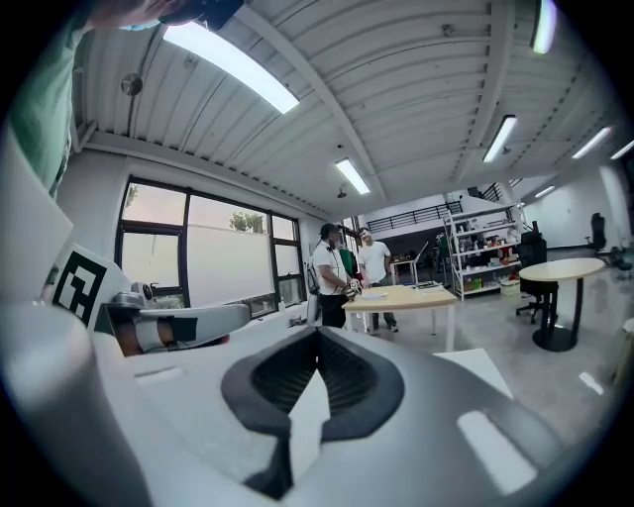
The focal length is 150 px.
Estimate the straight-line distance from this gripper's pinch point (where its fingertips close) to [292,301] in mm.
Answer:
3587

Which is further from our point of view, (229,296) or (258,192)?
(258,192)

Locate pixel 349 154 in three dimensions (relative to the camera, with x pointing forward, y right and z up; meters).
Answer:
(2.129, 0.480, 1.617)

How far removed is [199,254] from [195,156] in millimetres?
1426

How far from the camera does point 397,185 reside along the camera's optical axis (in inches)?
127.50

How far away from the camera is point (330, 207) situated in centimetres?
425.1

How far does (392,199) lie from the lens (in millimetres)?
3675

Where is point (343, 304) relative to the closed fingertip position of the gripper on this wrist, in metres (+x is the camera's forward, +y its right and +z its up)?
(1.461, 0.265, -0.484)

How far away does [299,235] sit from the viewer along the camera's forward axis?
3879 mm

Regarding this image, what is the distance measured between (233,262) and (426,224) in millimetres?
5968

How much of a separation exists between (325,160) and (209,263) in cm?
249.0

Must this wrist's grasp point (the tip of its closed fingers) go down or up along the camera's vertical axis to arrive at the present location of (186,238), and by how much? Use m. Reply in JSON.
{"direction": "up", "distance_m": 0.293}

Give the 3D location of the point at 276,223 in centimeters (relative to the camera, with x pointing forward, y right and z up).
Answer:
(336.6, -98.9, 74.0)

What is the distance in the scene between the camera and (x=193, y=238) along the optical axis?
1823 millimetres

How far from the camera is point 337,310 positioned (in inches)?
61.58

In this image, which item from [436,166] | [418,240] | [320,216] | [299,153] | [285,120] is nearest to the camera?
[285,120]

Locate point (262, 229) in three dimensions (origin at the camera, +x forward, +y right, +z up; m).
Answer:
(3.001, -1.204, 0.543)

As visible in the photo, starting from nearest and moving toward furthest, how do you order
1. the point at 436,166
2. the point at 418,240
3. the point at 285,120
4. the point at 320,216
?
1. the point at 285,120
2. the point at 436,166
3. the point at 320,216
4. the point at 418,240

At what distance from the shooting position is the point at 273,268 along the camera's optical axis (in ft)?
9.98

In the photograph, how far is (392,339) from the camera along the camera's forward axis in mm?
1807

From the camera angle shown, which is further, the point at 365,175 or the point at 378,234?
the point at 378,234

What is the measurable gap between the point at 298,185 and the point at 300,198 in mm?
572

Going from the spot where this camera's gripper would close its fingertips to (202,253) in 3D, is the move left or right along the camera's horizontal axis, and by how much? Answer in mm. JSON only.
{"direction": "left", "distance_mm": 1762}

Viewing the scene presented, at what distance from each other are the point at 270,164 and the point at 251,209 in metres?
1.02

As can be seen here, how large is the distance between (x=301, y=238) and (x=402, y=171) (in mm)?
2814

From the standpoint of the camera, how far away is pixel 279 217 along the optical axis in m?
3.45

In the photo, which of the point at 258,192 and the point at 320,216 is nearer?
the point at 258,192
